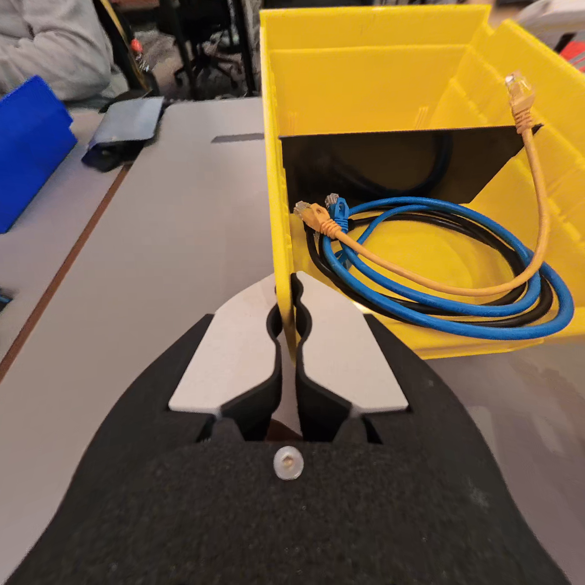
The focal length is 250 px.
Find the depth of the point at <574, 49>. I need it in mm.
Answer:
330 mm
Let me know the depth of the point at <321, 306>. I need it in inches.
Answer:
3.9 in
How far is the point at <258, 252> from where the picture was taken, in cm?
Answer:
28.1 cm
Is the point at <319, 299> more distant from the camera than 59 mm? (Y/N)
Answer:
Y
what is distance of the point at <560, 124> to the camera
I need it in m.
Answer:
0.171 m
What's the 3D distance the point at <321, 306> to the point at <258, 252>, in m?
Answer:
0.196 m
